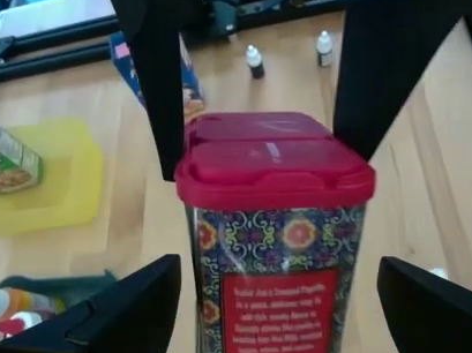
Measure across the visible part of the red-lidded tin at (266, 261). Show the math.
Actual size ~ 4.0 cm
Endpoints: (195, 261), (356, 261)
Apparent size = 356 - 195 = 161 px
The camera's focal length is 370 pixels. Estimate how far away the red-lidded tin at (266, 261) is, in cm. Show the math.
Depth = focal length * actual size / apparent size = 370 * 4.0 / 161 = 9.2 cm
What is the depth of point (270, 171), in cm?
8.3
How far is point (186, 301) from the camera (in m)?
0.411
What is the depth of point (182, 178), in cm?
8.3
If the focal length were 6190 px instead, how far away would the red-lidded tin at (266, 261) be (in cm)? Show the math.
Depth = focal length * actual size / apparent size = 6190 * 4.0 / 161 = 153.8 cm
